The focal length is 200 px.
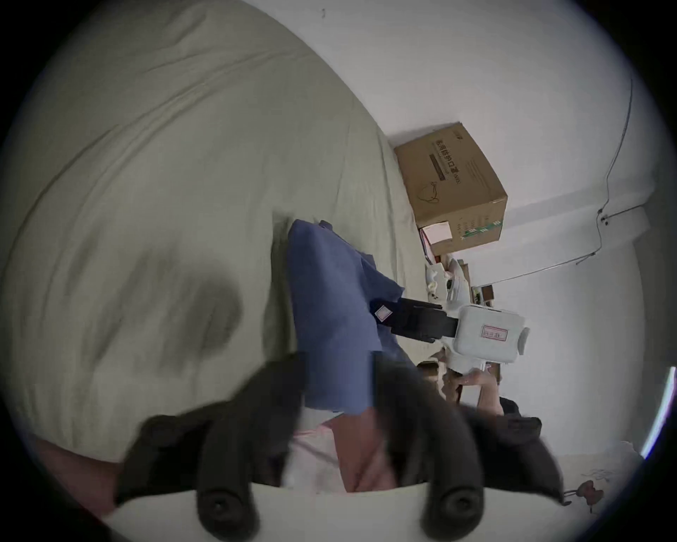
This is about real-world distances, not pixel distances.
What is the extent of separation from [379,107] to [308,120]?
2.849 ft

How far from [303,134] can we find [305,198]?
132 millimetres

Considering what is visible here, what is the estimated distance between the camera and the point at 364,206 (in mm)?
391

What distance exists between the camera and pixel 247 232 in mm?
157

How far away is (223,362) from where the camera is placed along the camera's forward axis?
0.11m

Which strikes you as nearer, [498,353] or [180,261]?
[180,261]

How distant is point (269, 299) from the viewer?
6.32 inches

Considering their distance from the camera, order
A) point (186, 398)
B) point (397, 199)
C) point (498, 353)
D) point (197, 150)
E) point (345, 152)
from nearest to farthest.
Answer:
point (186, 398) → point (197, 150) → point (498, 353) → point (345, 152) → point (397, 199)

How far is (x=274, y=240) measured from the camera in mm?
181

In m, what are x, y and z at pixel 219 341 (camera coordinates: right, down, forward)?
(-0.081, 0.047, 0.116)

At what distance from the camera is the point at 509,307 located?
7.899 ft

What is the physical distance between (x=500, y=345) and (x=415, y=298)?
389 mm

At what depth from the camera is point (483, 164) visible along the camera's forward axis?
29.67 inches

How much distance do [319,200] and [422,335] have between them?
0.730 ft

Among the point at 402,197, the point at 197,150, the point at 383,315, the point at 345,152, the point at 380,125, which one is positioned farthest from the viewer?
the point at 380,125

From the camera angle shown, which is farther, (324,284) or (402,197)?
(402,197)

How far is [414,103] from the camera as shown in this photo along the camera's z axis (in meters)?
0.79

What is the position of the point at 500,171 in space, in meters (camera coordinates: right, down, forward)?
(1.321, -0.825, 1.156)

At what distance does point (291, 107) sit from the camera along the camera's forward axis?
25.6 centimetres

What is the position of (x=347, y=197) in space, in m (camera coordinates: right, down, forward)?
(0.015, -0.131, 0.336)

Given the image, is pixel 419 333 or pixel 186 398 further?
pixel 419 333

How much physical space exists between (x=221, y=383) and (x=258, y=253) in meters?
0.11

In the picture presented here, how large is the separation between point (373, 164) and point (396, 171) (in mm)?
402
